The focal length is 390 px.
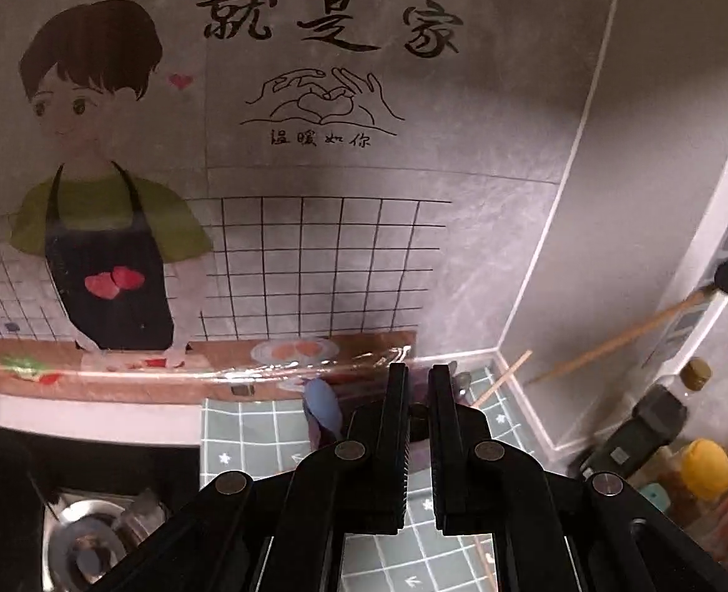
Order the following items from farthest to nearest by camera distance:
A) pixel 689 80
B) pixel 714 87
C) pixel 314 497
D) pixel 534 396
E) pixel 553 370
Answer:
pixel 534 396
pixel 553 370
pixel 689 80
pixel 714 87
pixel 314 497

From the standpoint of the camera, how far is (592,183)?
36.5 centimetres

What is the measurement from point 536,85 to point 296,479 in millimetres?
411

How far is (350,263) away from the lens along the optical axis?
0.433 metres

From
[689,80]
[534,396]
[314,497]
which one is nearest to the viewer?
[314,497]

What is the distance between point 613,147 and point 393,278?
299mm

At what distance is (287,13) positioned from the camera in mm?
253

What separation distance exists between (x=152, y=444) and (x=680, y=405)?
2.215 ft

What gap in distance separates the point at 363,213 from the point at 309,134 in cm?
10.4

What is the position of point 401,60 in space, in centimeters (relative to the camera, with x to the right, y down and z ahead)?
(2.8, -21.1, 29.7)

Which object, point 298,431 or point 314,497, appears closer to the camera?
point 314,497

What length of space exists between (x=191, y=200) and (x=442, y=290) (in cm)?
32.2

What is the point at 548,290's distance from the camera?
1.519 ft

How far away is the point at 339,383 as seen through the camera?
0.541 meters

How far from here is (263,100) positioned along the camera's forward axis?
0.300 m

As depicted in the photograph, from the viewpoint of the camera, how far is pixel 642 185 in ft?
0.961

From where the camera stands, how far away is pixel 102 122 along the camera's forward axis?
0.272 meters

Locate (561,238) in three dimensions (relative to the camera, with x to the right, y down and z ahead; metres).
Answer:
(0.245, -0.070, 0.430)

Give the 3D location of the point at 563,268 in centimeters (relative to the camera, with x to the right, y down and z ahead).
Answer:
(24.7, -3.2, 43.2)

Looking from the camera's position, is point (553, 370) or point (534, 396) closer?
point (553, 370)

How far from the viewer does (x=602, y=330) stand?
367mm

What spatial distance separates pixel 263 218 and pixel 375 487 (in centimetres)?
34.0

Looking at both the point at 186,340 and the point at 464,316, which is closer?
the point at 186,340
